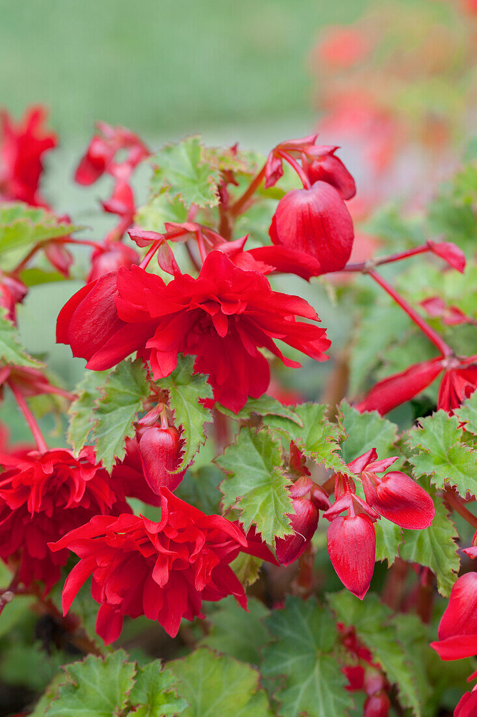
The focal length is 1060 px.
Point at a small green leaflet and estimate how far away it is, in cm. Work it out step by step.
Position in the image: (257, 484)
Endpoints: (243, 428), (271, 543)
Apparent size = sqrt((271 - 243)^2 + (543 - 428)^2) = 118 px
Physical size ≈ 3.3 cm
Depth = focal length * physical size / apparent size = 1060 * 3.3 / 118 = 29.6 cm
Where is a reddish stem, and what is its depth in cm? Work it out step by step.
Position in the image: (413, 315)
Endpoints: (371, 271), (451, 355)
Apparent size = sqrt((451 - 371)^2 + (355 - 271)^2) = 116 px
Physical size ≈ 3.6 cm
Depth = focal length * physical size / apparent size = 1060 * 3.6 / 116 = 32.9 cm
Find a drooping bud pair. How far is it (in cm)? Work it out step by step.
Position in the image: (365, 513)
Endpoints: (340, 579), (397, 457)
Apparent size = sqrt((397 - 340)^2 + (579 - 457)^2) = 135 px
Physical size ≈ 3.5 cm
Depth = focal length * physical size / apparent size = 1060 * 3.5 / 135 = 27.5 cm
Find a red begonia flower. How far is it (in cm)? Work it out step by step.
Position in the image: (192, 324)
Endpoints: (61, 313), (327, 339)
Apparent size = sqrt((327 - 61)^2 + (339 - 313)^2) = 267 px
Physical size ≈ 7.1 cm
Depth = focal length * physical size / apparent size = 1060 * 7.1 / 267 = 28.2 cm
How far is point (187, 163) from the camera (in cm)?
33.6
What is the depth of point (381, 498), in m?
0.272
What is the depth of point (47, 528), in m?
0.304
